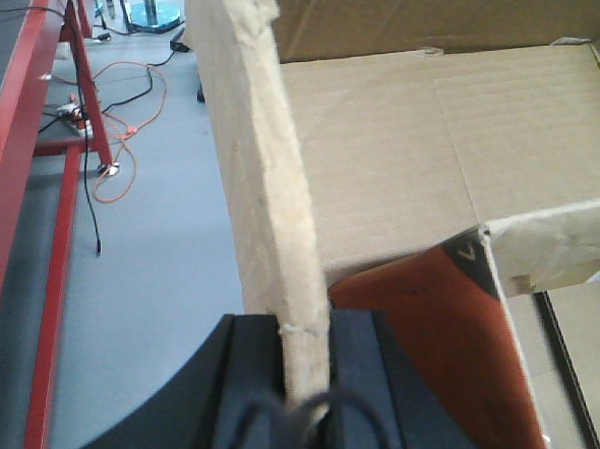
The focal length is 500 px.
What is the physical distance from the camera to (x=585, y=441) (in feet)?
0.975

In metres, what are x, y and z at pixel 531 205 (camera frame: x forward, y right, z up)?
(0.331, 0.151, 0.012)

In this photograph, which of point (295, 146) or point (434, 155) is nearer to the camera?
point (295, 146)

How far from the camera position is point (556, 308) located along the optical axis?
32.7 centimetres

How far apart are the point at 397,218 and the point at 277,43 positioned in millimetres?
127

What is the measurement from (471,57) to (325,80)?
4.32 inches

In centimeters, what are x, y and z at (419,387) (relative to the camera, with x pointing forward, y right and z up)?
(8.5, 2.0, -2.7)

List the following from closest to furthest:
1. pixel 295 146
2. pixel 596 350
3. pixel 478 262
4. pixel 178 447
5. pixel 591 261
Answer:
pixel 178 447 → pixel 295 146 → pixel 478 262 → pixel 591 261 → pixel 596 350

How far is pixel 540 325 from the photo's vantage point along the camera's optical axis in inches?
12.64

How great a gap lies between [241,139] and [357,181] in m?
0.194

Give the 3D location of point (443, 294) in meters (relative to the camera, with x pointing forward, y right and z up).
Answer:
(0.204, 0.058, -0.028)

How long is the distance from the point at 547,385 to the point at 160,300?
3.468 ft

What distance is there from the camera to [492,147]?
1.099 feet

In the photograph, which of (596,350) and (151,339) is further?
(151,339)

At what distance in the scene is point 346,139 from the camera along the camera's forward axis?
0.312 meters

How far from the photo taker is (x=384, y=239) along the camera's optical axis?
0.302m

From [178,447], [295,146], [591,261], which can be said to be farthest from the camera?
[591,261]

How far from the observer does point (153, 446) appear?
0.069 metres

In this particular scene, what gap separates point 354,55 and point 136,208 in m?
1.170

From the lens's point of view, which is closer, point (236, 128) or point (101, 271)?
point (236, 128)

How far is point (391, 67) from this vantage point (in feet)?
1.081

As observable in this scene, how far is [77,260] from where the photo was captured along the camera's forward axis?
1.278 m

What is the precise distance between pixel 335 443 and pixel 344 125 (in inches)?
10.14
